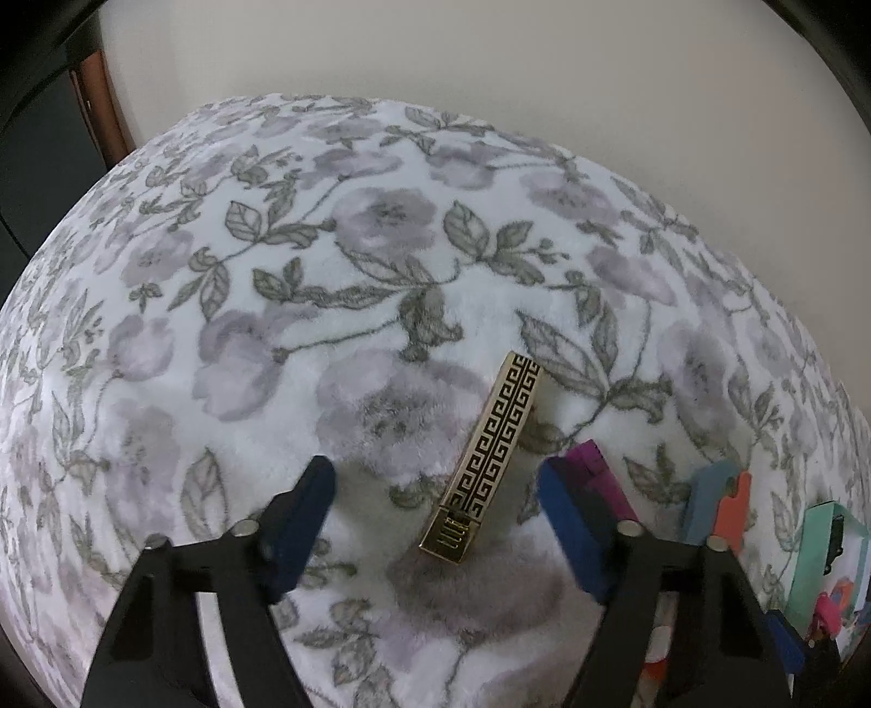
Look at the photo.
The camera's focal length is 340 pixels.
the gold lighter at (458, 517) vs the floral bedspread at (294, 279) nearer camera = the gold lighter
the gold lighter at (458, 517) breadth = 15 mm
